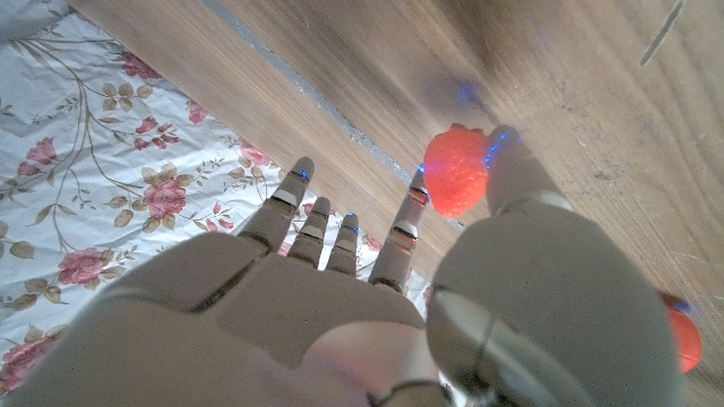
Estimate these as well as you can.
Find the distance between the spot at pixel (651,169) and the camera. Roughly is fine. Approx. 14 cm.
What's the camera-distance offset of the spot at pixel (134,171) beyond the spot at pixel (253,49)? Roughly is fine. Approx. 15 cm.
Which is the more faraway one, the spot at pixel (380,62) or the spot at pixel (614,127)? The spot at pixel (380,62).
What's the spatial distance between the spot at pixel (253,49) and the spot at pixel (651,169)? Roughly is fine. Approx. 30 cm.
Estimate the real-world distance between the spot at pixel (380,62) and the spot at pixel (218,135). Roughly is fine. Approx. 37 cm.
